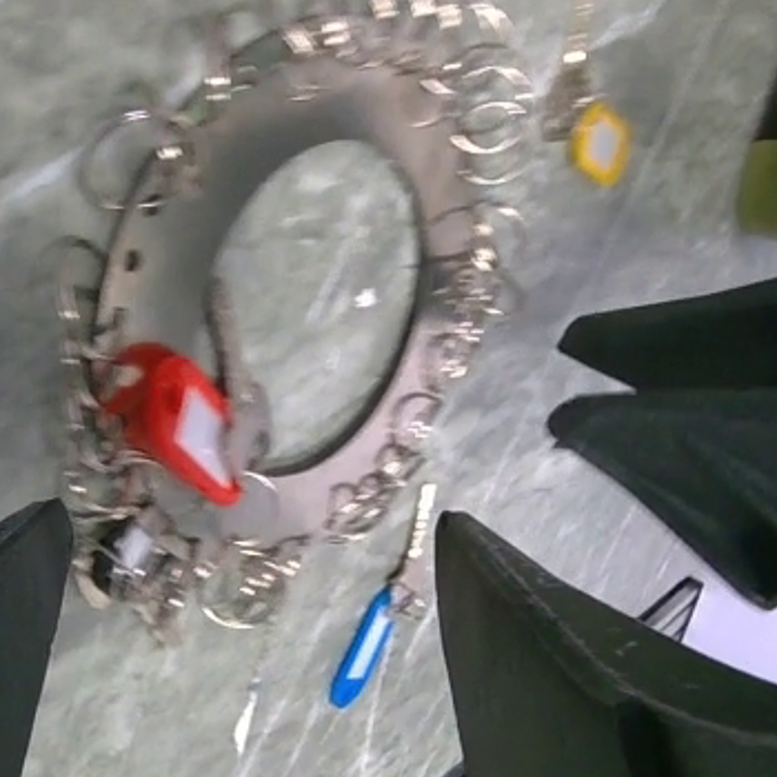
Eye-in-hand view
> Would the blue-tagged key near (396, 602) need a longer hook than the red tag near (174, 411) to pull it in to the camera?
yes
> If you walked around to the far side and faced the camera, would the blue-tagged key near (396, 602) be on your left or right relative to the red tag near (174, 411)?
left
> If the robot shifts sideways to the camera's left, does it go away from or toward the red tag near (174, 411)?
toward
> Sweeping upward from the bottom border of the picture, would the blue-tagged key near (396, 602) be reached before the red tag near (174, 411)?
yes
